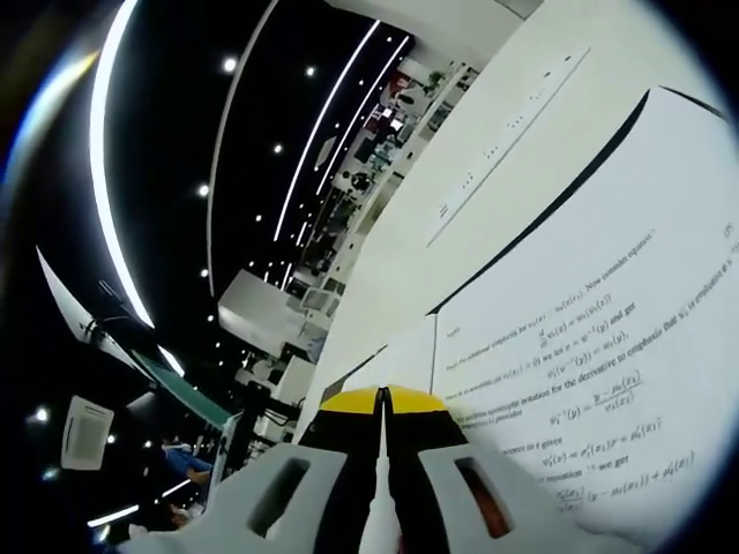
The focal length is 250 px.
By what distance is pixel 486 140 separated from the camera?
221mm

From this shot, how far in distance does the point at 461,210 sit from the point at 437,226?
1.74 inches

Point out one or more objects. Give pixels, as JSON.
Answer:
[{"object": "printed page", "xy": [601, 382]}]

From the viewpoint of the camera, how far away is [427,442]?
6.3 centimetres

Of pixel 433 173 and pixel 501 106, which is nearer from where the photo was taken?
pixel 501 106

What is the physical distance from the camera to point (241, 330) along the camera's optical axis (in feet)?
13.49

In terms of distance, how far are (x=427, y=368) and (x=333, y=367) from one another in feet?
0.93

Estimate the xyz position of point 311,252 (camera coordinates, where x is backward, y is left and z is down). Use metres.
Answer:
(-4.996, 1.430, -0.639)

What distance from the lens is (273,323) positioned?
3.99m

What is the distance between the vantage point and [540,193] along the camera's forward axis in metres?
0.11

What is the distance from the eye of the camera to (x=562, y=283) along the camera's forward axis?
0.229 feet

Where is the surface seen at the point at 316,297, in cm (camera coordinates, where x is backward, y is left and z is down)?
(-322.1, 83.6, 19.9)

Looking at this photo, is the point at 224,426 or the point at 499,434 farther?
the point at 224,426

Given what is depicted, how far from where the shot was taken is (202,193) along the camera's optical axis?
234.6 centimetres

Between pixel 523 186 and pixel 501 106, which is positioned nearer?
pixel 523 186

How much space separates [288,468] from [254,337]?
15.633 ft

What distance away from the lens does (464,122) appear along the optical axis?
36.1 cm

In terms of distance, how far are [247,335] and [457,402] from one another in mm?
4868
